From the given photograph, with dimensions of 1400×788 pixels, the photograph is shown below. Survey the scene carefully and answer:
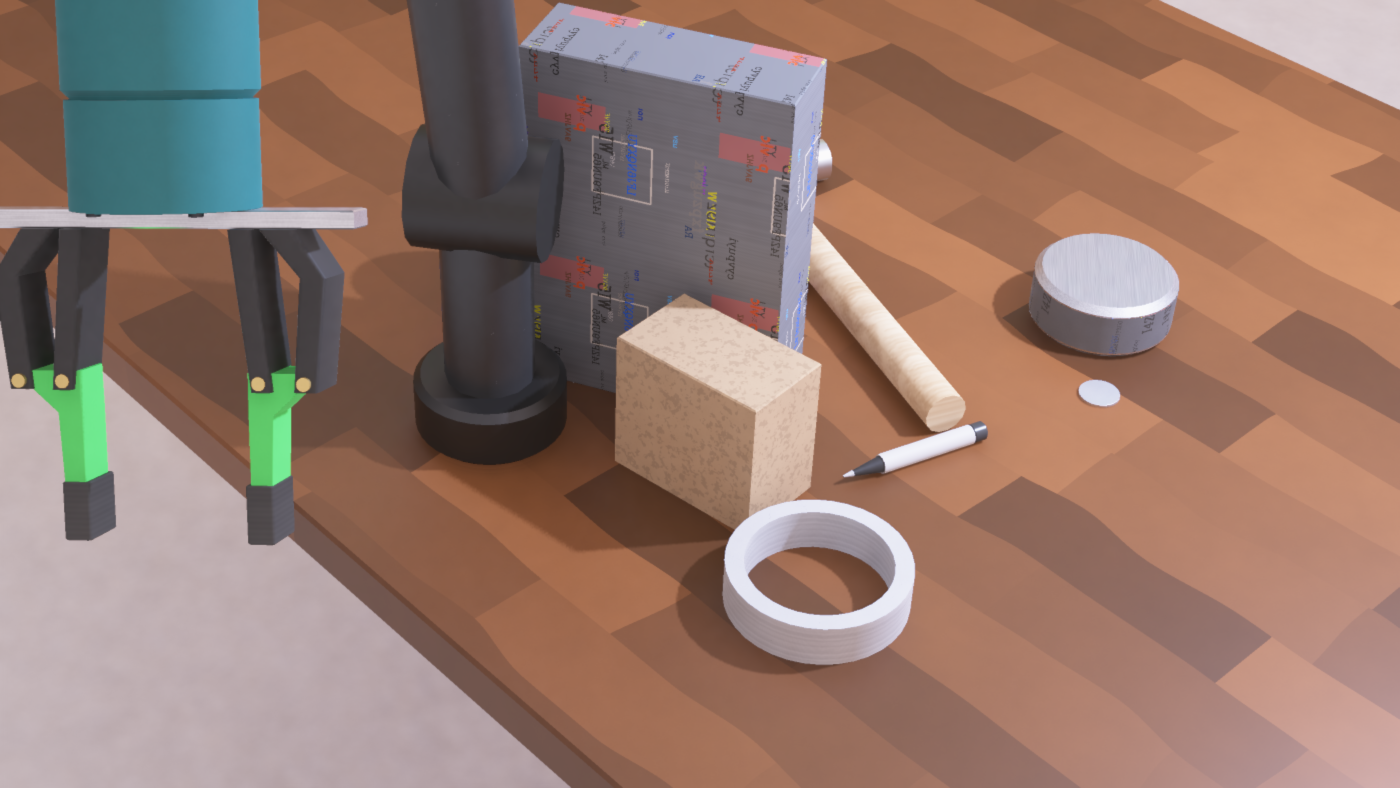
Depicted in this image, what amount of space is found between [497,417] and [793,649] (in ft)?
0.690

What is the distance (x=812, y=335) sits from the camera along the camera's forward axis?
4.076 feet

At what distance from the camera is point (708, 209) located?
1.094 meters

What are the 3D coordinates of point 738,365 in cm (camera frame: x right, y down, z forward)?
(2.0, -1.5, 107.7)

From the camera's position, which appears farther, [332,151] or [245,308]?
[332,151]

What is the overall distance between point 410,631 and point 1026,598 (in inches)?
12.29

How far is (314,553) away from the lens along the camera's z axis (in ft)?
3.649

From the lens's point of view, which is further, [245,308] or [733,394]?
[733,394]

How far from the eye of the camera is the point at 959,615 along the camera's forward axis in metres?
1.060

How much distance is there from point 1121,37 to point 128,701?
110.8cm

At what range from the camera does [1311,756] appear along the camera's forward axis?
99.4cm

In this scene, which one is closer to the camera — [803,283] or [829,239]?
[803,283]

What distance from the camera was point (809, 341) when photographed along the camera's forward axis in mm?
1238

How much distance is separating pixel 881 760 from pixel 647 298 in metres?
0.297

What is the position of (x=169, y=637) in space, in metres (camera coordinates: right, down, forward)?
(-0.519, 0.238, 2.063)

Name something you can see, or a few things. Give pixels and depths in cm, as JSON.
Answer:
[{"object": "pen", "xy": [923, 449], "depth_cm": 114.8}, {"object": "can", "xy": [1103, 294], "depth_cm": 122.5}]

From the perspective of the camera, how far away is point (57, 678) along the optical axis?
2015 mm

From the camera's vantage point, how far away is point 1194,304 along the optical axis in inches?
50.47
